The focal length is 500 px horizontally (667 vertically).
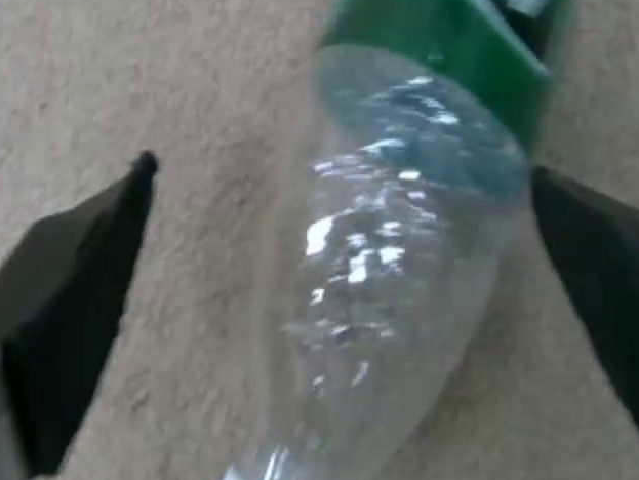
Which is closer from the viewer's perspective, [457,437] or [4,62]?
[457,437]

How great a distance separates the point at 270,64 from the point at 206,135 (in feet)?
0.09

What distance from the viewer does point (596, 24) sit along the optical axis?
14.5cm

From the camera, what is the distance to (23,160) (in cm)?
16.1

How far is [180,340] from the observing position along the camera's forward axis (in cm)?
15.2

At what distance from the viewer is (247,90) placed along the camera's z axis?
0.519 ft

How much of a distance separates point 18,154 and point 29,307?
0.10m

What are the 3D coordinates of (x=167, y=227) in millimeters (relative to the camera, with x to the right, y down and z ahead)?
(-47, -3, 154)

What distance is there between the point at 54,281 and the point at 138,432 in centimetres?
7.1

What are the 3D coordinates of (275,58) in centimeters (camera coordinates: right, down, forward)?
(-1.4, -4.3, 15.8)

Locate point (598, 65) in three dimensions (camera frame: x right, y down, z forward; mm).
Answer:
(81, -38, 144)

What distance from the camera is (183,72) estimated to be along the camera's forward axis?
161mm

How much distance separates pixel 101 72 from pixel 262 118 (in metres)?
0.06

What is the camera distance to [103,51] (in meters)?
0.16

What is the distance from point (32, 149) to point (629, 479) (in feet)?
0.63

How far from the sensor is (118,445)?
0.15 m

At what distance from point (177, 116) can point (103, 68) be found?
0.03 metres

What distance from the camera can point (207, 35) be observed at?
0.531 feet

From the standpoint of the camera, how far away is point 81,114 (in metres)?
0.16
